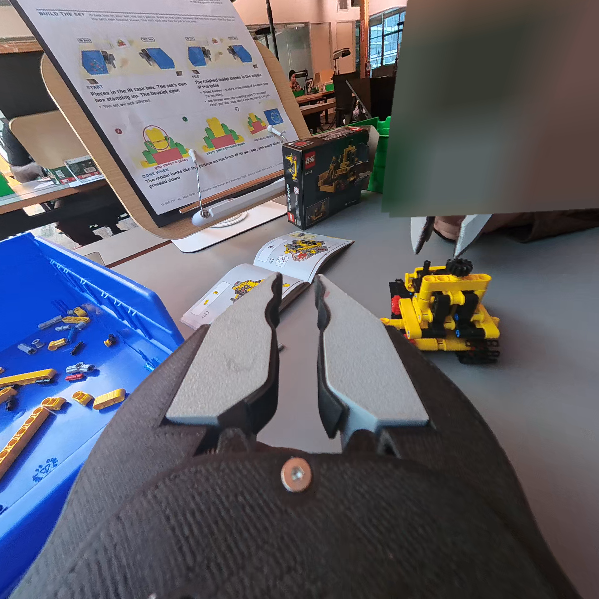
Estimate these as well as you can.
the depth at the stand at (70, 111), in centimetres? 27.9 centimetres
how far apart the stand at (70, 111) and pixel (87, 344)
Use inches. 10.2 inches
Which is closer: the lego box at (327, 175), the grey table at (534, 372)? the grey table
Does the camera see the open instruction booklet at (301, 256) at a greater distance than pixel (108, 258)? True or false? false
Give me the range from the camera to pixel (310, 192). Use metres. 0.391 metres
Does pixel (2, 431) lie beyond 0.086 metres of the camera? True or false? true
